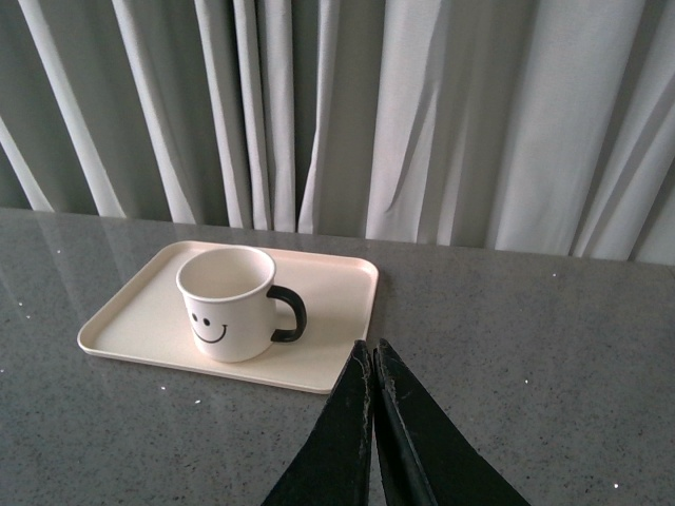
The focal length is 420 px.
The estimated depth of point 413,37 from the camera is 452 millimetres.
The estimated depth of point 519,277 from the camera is 558 millimetres.
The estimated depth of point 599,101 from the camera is 461 millimetres.
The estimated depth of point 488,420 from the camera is 370 millimetres.
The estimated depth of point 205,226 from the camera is 686 millimetres.
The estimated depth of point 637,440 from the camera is 352 millimetres.
